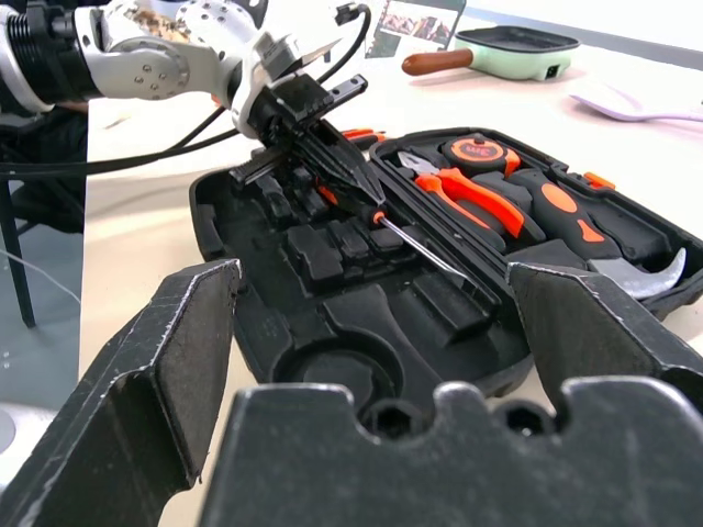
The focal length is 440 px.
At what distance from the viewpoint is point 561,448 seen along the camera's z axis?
0.043 meters

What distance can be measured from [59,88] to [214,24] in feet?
0.380

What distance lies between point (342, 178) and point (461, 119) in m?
0.288

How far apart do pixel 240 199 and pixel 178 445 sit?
277 mm

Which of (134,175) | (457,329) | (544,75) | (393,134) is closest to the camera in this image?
(457,329)

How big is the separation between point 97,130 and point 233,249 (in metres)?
0.298

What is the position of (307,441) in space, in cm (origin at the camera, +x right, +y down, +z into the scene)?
(-0.4, 1.9, 4.4)

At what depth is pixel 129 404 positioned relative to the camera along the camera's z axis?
0.058 metres

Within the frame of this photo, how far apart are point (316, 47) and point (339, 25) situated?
0.083 feet

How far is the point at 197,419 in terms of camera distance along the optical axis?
71 millimetres

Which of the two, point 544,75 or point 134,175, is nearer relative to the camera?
point 134,175

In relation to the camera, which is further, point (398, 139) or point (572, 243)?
point (398, 139)

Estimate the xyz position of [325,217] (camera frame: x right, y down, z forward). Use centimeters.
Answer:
(-1.7, -3.0, 31.4)

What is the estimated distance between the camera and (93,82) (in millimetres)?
299

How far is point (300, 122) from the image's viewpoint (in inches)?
11.31

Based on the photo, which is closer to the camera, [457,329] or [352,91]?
[457,329]

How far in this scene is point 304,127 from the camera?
297 mm

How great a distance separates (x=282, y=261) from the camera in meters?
0.276

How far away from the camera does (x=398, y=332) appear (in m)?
0.211

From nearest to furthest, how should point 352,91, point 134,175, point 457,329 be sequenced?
point 457,329
point 352,91
point 134,175

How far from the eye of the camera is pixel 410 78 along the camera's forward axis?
65.9cm

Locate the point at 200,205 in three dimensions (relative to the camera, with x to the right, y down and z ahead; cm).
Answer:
(-9.8, -3.5, 28.6)

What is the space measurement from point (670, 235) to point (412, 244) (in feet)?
0.557
